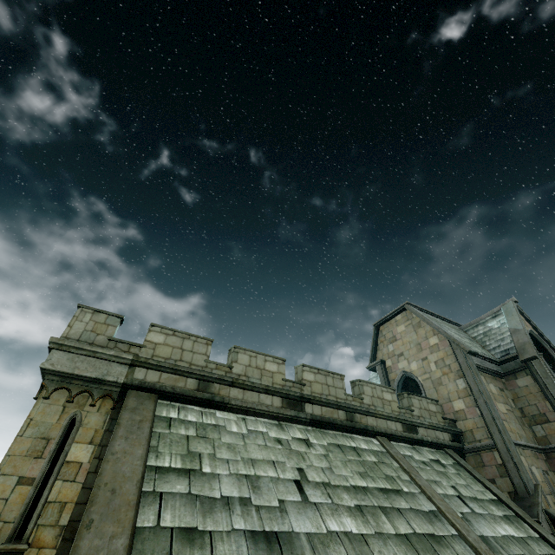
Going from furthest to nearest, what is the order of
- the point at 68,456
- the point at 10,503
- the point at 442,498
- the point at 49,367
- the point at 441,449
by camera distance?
the point at 441,449 > the point at 442,498 > the point at 49,367 > the point at 68,456 > the point at 10,503

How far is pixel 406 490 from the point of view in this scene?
28.7 ft

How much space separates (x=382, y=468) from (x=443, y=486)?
8.32 feet

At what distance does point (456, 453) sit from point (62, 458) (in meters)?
15.0

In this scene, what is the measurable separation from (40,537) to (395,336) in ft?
61.6

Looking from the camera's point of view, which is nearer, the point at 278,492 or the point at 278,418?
the point at 278,492

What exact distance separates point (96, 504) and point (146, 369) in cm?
389

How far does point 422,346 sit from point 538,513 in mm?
8340

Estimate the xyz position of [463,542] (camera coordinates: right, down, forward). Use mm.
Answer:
(5054, 7197, 7539)

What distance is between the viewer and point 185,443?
23.1 ft

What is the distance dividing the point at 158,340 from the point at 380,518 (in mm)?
8018

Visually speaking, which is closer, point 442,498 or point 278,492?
point 278,492

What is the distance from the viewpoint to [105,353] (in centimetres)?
801

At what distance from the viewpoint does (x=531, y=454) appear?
485 inches

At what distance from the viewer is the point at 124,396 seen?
7.88 m

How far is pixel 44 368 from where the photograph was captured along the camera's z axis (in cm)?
723

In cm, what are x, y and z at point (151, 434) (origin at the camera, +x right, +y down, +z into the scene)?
(-305, 381, 672)

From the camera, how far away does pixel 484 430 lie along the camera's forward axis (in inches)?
504

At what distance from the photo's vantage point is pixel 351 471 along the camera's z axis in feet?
28.2

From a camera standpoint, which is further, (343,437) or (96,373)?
(343,437)

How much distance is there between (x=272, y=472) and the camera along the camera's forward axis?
7266 millimetres

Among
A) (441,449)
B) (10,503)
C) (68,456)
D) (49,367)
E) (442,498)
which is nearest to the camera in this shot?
(10,503)

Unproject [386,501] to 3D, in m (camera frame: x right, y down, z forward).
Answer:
(3.09, 6.36, 7.88)
